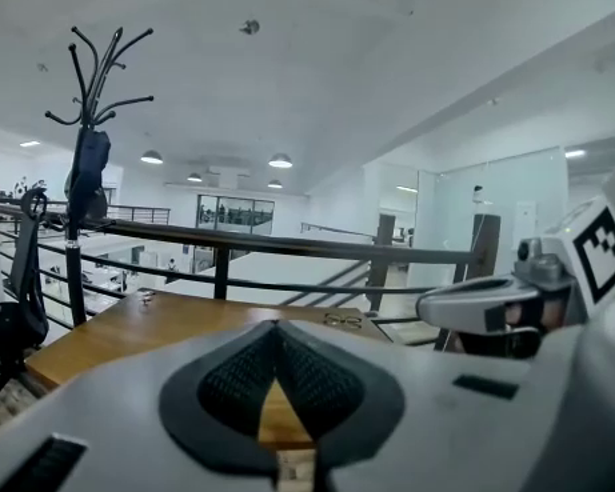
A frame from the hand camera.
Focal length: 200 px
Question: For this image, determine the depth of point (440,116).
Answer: Approx. 1.522 metres.

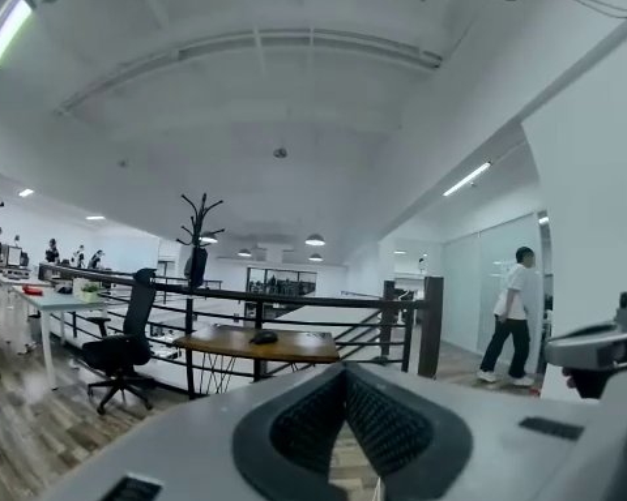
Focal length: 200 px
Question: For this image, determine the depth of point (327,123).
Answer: Approx. 2.837 metres.

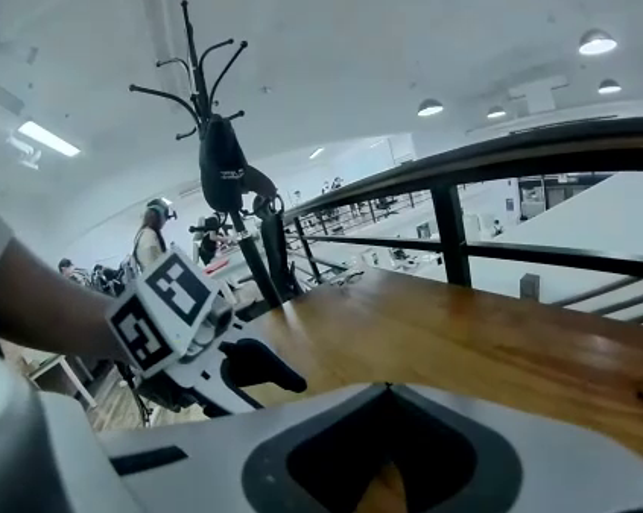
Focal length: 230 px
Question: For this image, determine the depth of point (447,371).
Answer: Approx. 0.254 metres.

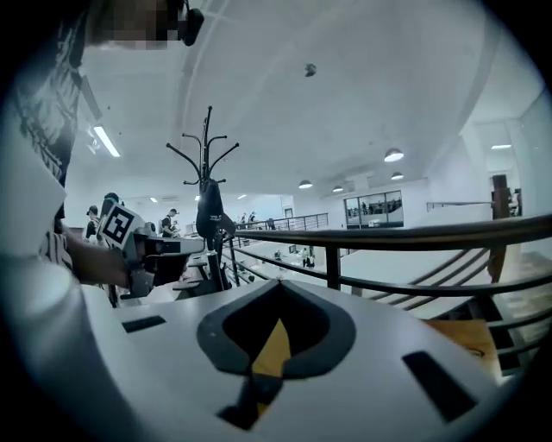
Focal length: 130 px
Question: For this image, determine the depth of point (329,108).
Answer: Approx. 2.384 metres.

